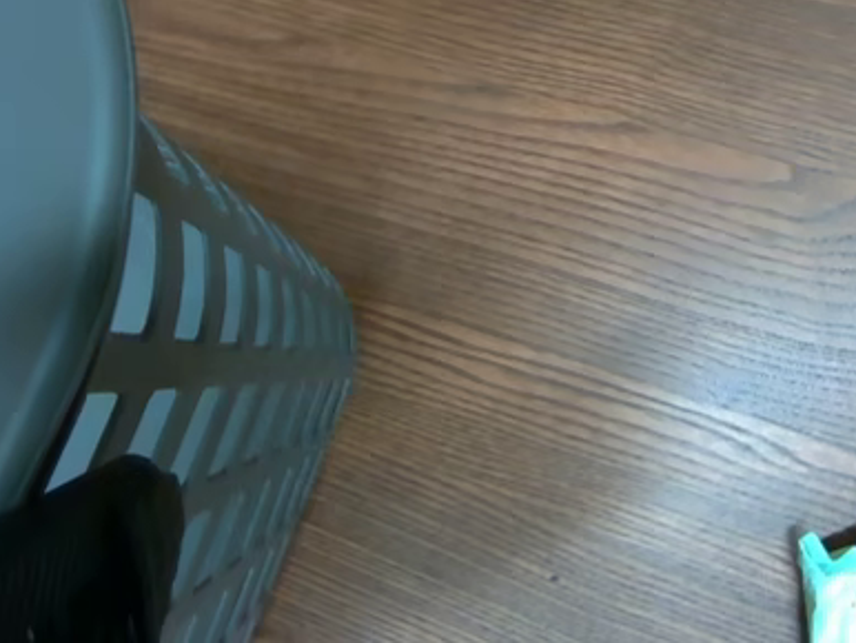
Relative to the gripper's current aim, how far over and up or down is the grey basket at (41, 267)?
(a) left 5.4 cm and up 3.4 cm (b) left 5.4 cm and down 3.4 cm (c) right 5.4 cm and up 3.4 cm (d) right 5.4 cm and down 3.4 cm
(a) left 5.4 cm and up 3.4 cm

